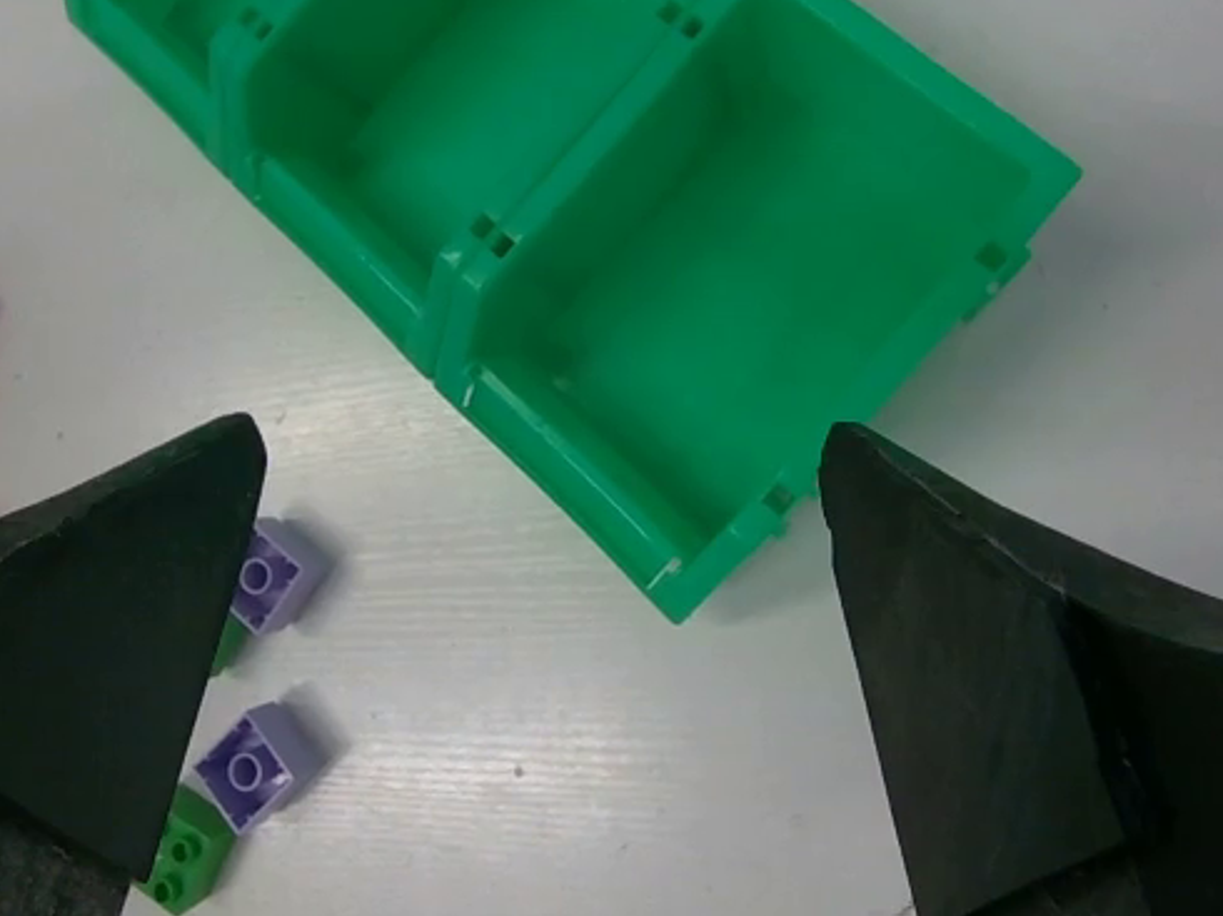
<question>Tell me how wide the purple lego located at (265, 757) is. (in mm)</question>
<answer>About 39mm</answer>
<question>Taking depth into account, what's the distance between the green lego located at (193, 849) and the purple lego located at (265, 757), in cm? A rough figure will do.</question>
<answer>About 4cm</answer>
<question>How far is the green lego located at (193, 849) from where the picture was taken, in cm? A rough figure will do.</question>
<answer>About 36cm</answer>
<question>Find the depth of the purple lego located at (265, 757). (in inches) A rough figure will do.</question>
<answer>About 14in</answer>
